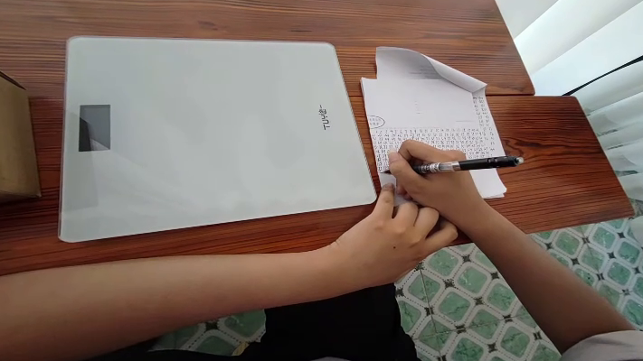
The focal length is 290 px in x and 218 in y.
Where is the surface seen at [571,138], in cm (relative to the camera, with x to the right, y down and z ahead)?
(35.6, -7.9, 36.4)

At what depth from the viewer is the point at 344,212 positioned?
29.9 cm

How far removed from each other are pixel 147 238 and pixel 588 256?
1.244 meters

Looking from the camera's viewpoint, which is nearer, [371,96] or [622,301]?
[371,96]

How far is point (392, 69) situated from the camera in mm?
355

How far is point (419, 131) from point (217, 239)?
0.267 m

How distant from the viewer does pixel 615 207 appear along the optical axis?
340 mm

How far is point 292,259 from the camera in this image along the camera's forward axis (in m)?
0.232

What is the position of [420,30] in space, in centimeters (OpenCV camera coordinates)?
(14.2, -28.3, 38.9)

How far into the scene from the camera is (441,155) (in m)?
0.248

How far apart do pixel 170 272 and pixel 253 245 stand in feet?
0.228

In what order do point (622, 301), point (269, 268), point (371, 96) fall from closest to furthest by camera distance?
1. point (269, 268)
2. point (371, 96)
3. point (622, 301)

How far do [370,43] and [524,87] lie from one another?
24.0 cm

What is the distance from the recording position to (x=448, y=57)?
0.378 m

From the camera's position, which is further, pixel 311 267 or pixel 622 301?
pixel 622 301

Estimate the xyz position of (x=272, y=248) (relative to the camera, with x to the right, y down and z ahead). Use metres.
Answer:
(-0.044, 0.084, 0.276)

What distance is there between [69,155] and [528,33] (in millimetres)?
642

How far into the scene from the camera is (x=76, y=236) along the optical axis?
25.4cm

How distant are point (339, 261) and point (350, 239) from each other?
2.7 cm

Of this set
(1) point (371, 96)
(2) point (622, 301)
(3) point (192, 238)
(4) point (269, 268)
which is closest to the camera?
(4) point (269, 268)

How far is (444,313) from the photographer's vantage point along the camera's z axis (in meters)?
0.755

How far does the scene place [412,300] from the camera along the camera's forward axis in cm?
75.0

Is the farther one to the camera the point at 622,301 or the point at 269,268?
the point at 622,301
